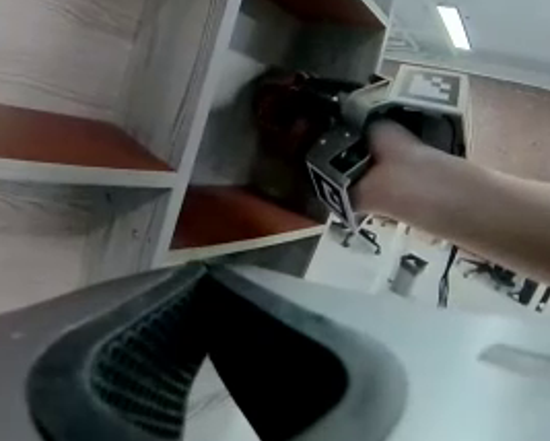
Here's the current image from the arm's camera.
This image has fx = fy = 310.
What's the range from the camera to the point at (310, 64)? Roughly is fine. About 42 centimeters
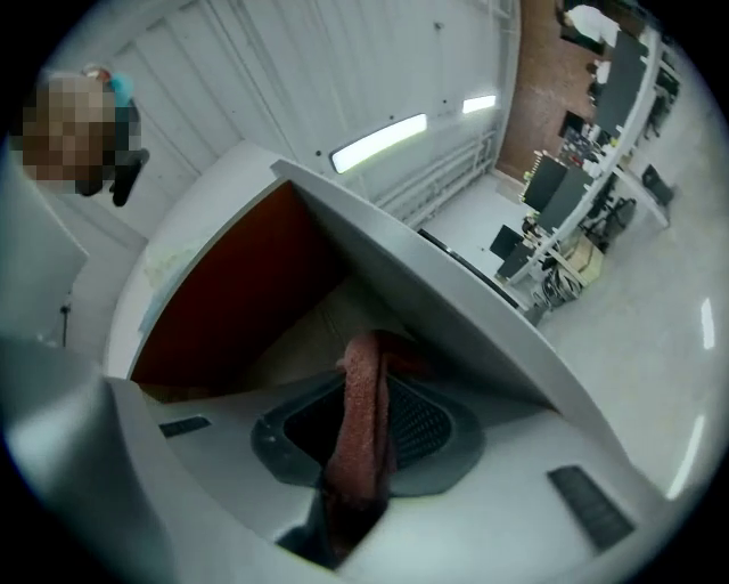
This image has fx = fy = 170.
What's the range from the camera to the point at (300, 209)? Roughly is fine. About 11 centimeters
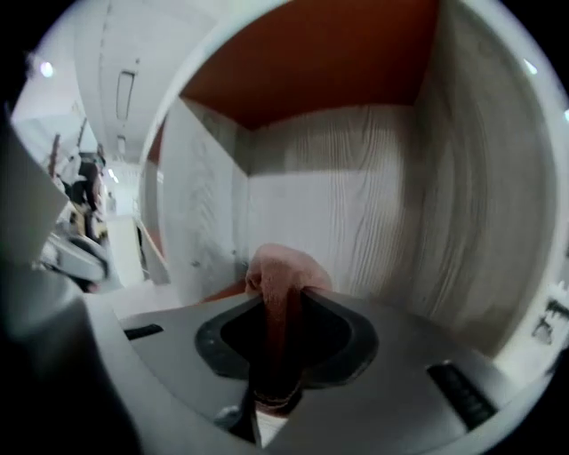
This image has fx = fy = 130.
What's the range from the camera to the point at (182, 147)? Roughly is fine. About 12 centimeters
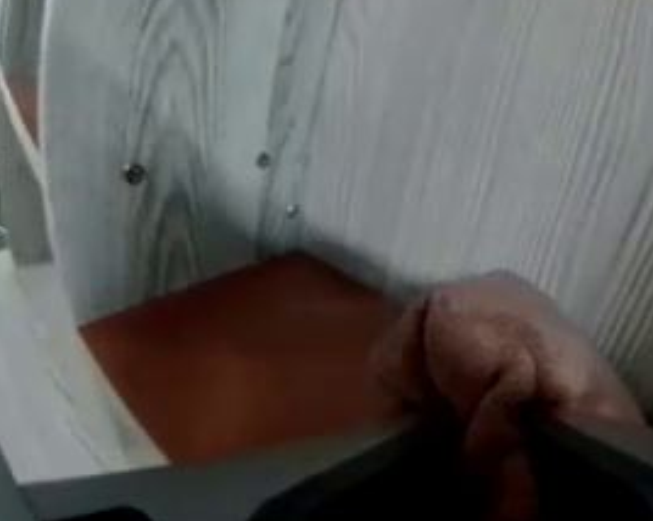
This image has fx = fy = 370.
What's the range from the camera to the red shelf floor located at (225, 339)? Roughly is fine. About 17 centimeters
